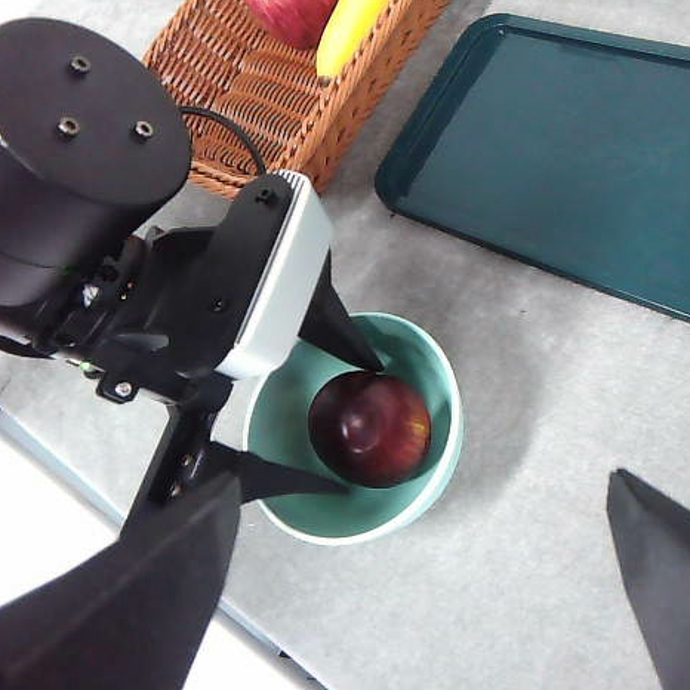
Input: To bring the dark teal tray at (672, 178) over to the teal bowl at (367, 513), does the robot need to move it down or up in the image?
Output: down
Input: In this photo, is the gripper on the left or the right side of the dark teal tray at (672, 178)?
Output: left
Input: Would a person carrying the teal bowl at (367, 513) over to the dark teal tray at (672, 178) have to move it toward the right or the left side of the photo?
Output: right
